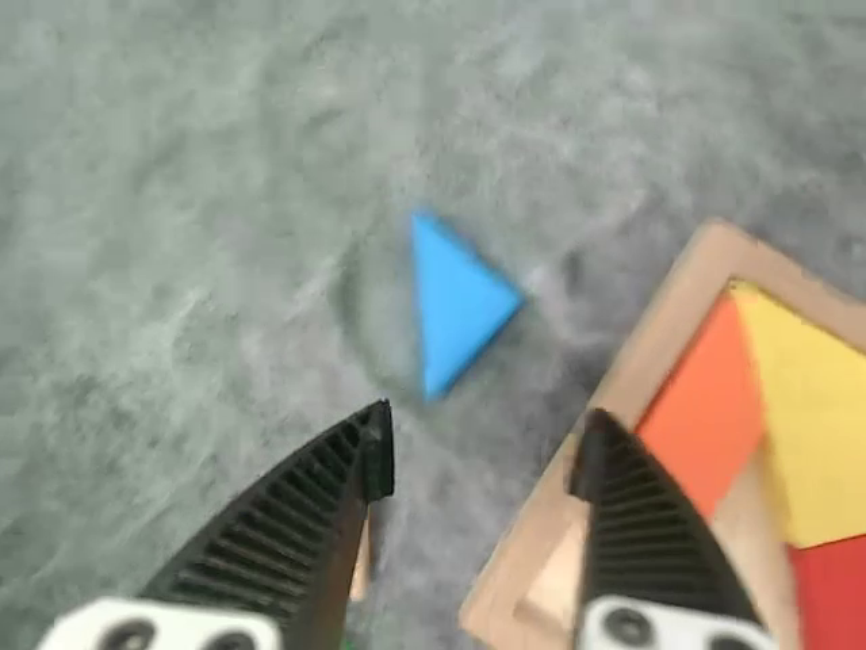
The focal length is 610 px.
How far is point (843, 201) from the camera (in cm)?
15.5
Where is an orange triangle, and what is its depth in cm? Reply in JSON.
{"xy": [701, 427], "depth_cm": 15.1}
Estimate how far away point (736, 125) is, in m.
0.154
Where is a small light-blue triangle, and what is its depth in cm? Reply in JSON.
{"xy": [467, 301], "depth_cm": 15.3}
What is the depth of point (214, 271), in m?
0.161
